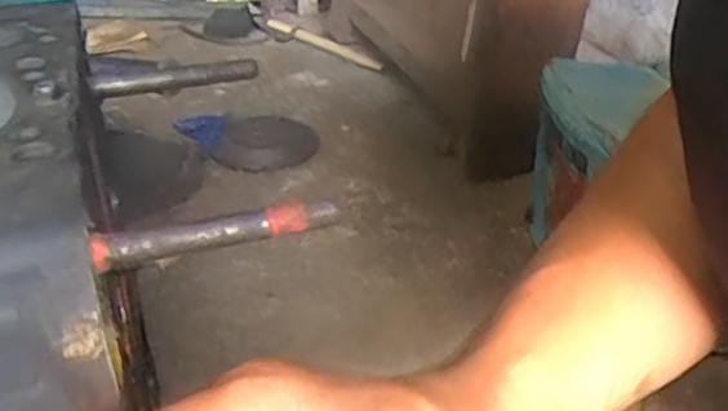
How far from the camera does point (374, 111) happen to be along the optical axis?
1.032 meters

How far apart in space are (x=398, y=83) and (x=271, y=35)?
31.8 cm

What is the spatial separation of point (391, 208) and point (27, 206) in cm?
61.9

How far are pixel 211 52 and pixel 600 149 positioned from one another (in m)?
0.930

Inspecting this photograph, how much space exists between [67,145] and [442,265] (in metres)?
0.516

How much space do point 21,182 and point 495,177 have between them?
2.236ft

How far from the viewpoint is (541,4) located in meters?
0.759

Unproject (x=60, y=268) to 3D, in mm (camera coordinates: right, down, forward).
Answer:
(-83, 17, 204)

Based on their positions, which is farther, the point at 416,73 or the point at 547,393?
the point at 416,73

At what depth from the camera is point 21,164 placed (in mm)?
228

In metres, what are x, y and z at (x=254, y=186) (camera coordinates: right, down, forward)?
(-0.123, -0.021, 0.845)

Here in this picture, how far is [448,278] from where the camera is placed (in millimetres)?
699

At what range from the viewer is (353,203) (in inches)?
32.09

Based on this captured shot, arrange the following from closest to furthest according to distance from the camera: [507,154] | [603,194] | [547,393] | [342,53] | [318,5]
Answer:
1. [547,393]
2. [603,194]
3. [507,154]
4. [342,53]
5. [318,5]

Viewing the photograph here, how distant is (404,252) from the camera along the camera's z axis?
29.26 inches

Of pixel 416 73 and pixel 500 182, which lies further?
pixel 416 73

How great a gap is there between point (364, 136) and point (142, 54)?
0.500 metres

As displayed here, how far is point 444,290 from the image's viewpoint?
0.682 metres

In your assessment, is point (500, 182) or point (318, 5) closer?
point (500, 182)

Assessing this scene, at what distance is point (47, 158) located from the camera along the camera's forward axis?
0.758 feet

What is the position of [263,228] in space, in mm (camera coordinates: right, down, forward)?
(-30, 7, 227)

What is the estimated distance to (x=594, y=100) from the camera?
596 millimetres

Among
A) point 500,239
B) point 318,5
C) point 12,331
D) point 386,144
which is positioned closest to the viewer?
point 12,331
